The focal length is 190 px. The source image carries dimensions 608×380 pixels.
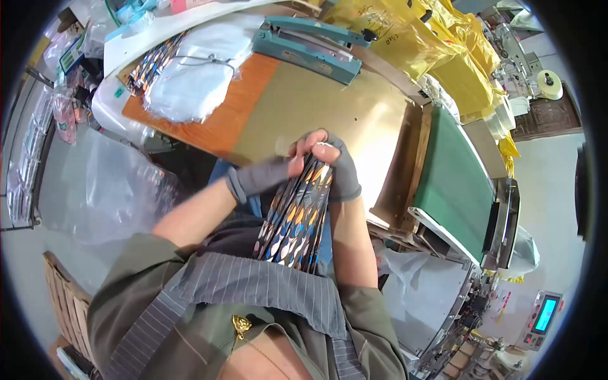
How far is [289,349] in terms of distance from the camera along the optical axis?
160 millimetres

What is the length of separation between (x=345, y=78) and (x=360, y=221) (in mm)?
414

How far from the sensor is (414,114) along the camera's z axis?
59.0cm

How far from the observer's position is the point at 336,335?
178 millimetres

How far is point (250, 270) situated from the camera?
0.723ft

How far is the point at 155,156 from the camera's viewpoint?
37.71 inches

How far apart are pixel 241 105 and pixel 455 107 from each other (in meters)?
1.188

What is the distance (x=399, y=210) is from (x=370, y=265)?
31.7 centimetres

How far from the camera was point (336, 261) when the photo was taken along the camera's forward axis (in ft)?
1.111

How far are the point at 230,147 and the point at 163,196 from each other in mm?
380

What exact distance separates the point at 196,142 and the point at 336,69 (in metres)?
0.421

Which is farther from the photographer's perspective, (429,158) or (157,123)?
(429,158)

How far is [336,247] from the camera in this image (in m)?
0.336

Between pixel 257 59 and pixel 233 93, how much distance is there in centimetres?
13.2

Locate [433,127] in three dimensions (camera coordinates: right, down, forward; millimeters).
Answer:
(462, -214, 494)

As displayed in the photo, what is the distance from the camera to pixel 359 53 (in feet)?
1.620

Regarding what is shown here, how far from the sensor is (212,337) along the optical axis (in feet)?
0.436

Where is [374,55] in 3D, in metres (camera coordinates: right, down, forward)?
(0.260, -0.442, 0.471)

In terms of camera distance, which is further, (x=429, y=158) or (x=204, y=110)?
(x=429, y=158)

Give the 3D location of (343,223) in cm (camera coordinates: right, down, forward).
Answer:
(8.3, 5.3, 31.5)

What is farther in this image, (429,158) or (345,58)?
(429,158)
